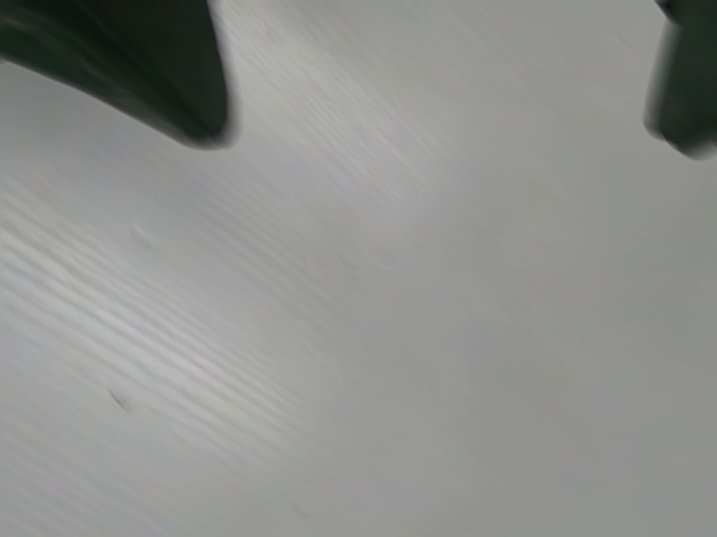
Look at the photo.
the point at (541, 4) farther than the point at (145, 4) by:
22.6 centimeters
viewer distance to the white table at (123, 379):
29.2 centimeters
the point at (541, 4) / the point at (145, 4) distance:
26.9 centimeters
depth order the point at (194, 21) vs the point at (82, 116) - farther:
the point at (82, 116)
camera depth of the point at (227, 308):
30.3 centimeters
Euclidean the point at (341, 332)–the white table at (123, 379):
8.7 centimeters
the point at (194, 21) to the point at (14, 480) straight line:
21.5 centimeters
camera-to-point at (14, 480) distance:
28.3 centimeters
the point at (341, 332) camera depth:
32.3 centimeters
